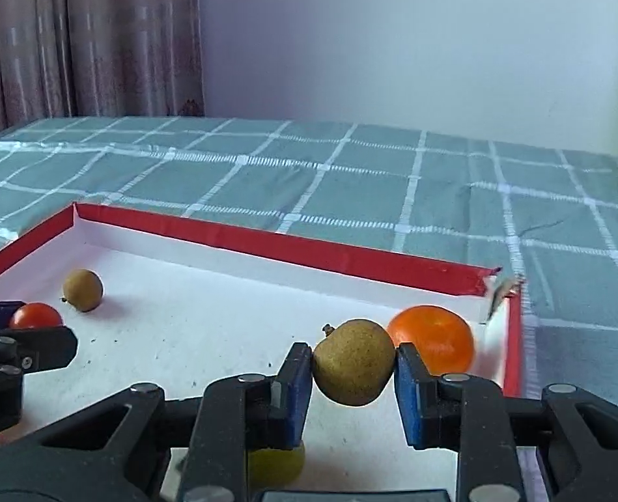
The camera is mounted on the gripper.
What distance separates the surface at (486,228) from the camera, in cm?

~37.9 cm.

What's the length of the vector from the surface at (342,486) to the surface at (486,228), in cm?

~26.1 cm.

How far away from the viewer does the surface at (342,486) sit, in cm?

~18.7 cm.

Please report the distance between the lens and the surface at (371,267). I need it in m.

~0.286 m.

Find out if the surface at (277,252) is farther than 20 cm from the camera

Yes.

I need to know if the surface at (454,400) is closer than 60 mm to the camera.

No.

